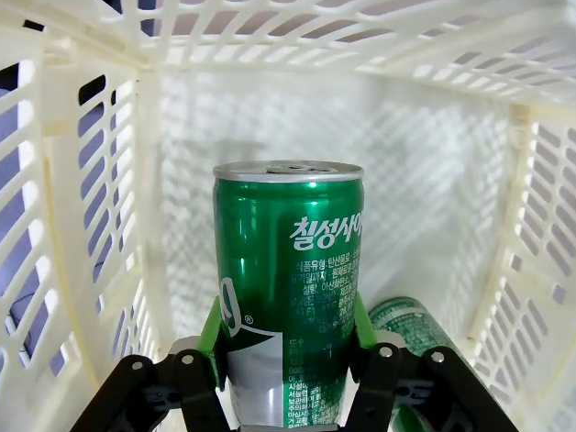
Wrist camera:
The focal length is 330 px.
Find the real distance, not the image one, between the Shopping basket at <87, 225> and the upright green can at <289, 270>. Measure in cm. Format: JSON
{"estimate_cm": 7.8}
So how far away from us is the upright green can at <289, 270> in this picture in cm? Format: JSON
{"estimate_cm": 9.8}
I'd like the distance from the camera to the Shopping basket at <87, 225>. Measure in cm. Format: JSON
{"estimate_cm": 11.0}
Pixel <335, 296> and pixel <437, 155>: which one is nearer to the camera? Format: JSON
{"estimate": "pixel <335, 296>"}
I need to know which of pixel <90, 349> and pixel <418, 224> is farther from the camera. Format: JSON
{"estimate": "pixel <418, 224>"}
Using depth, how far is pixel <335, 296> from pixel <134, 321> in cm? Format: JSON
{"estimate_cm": 11.5}
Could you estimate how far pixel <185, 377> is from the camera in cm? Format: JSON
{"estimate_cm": 9.0}
